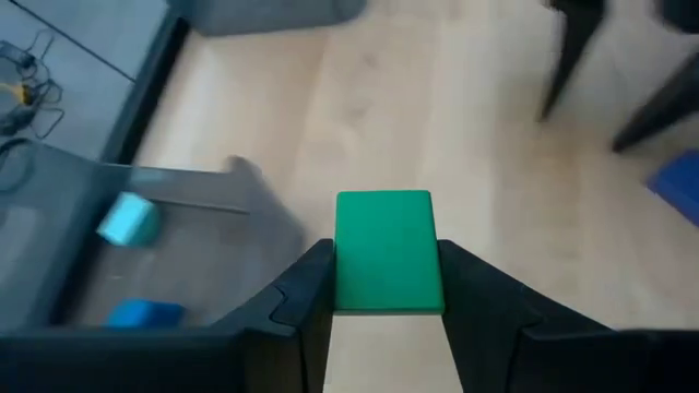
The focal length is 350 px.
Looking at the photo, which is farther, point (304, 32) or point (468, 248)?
point (304, 32)

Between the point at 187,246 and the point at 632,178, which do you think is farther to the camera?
the point at 187,246

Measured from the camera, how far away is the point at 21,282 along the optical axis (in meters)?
0.244

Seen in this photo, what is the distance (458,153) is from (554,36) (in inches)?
4.42

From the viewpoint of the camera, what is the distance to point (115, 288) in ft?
0.896

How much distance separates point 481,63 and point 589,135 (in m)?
0.089

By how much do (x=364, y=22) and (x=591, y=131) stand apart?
0.195 meters

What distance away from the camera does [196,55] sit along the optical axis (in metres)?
0.346

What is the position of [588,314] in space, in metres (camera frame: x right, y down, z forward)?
(0.125, 0.061, 0.185)

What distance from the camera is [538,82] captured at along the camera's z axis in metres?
0.239

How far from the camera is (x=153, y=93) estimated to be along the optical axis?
32.9cm

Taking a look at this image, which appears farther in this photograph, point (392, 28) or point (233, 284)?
point (392, 28)

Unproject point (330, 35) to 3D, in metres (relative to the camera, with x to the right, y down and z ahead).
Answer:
(-0.019, -0.144, 0.307)

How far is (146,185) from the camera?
27.2cm

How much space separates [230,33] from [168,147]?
0.126 metres

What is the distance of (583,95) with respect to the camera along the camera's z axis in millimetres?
228

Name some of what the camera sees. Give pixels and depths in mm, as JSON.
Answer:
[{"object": "grey bin", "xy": [66, 251], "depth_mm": 270}]

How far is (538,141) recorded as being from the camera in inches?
8.86
